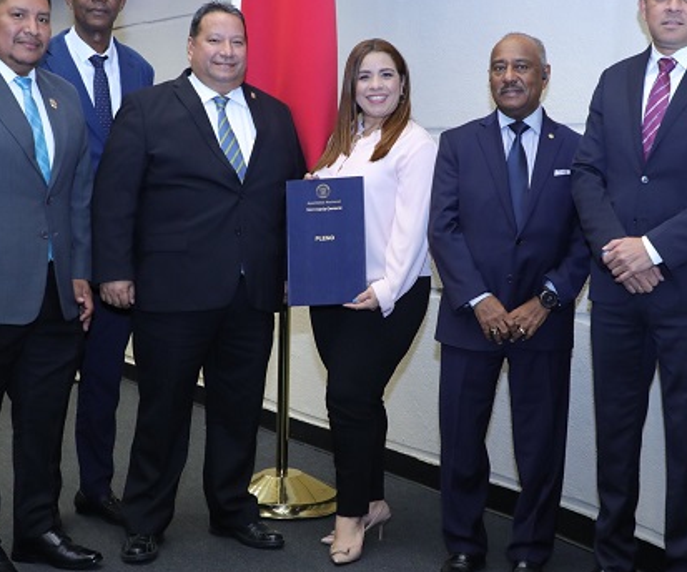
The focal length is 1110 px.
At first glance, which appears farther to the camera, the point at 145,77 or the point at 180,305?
the point at 145,77

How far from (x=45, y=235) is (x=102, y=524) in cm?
104

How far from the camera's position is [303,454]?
4.31 m

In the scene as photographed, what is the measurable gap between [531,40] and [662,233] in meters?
0.64

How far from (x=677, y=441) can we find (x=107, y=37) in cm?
201

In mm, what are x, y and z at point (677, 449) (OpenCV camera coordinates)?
(769, 377, 2569)

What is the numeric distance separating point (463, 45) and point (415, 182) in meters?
0.94

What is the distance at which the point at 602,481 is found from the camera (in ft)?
8.95

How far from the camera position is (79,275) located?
2.91 metres

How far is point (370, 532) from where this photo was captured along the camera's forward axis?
3301mm

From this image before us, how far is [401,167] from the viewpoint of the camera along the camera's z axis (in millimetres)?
2905

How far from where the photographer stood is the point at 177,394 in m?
3.00

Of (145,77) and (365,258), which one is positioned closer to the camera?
(365,258)

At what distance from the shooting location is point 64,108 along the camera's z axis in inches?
111

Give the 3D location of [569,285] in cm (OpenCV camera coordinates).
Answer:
(55, 0, 273)

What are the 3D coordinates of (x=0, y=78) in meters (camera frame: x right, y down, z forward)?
(-0.83, -0.50, 2.69)

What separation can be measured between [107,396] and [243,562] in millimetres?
719

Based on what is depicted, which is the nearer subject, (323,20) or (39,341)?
(39,341)

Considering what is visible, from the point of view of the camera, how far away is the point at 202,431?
4603mm

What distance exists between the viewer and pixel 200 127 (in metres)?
2.89

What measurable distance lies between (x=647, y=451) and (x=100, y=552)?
5.00ft
